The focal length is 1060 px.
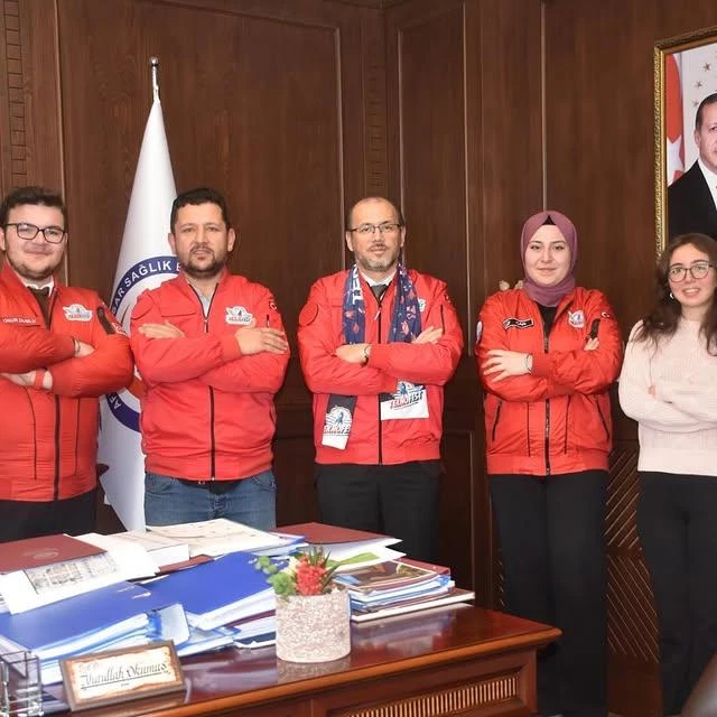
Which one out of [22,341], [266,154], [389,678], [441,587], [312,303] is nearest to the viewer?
[389,678]

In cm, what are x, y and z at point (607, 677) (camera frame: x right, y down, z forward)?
(95, 121, 405)

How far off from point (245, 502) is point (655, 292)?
5.03 feet

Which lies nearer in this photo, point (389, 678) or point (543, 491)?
point (389, 678)

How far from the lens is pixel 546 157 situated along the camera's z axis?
4.32m

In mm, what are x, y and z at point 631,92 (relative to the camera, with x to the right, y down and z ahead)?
(1022, -996, 3984)

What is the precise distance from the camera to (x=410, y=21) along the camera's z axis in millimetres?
4672

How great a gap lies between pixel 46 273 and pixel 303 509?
1691 millimetres

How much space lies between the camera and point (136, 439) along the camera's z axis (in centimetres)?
392

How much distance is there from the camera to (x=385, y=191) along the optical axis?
480cm

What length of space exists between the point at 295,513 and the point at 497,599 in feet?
3.05

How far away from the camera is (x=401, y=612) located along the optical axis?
1.79 metres

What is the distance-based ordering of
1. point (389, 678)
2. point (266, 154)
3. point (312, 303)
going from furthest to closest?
point (266, 154), point (312, 303), point (389, 678)

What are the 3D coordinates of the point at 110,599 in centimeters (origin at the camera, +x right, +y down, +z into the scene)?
(-38, 37, 164)

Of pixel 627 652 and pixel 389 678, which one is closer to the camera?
pixel 389 678

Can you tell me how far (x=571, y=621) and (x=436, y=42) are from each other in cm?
249

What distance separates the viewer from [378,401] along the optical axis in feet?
11.7

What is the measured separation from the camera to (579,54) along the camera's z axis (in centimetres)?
416

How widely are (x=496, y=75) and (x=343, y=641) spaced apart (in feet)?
10.5

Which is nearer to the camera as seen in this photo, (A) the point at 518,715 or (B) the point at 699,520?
(A) the point at 518,715

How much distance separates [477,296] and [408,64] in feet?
3.73

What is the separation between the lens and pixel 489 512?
4312mm

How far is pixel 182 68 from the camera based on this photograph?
14.2 feet
